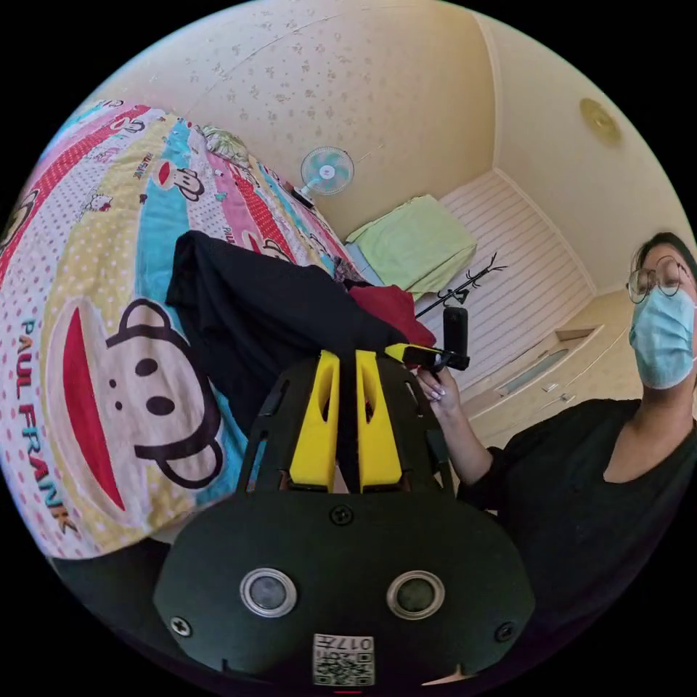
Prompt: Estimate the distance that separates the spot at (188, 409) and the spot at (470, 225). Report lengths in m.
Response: 3.315 meters

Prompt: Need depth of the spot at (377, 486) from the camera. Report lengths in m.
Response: 0.061 meters

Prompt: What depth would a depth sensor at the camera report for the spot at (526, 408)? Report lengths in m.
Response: 1.135 meters

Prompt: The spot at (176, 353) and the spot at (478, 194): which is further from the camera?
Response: The spot at (478, 194)

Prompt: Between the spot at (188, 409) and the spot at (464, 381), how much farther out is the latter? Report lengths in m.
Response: 2.355 meters

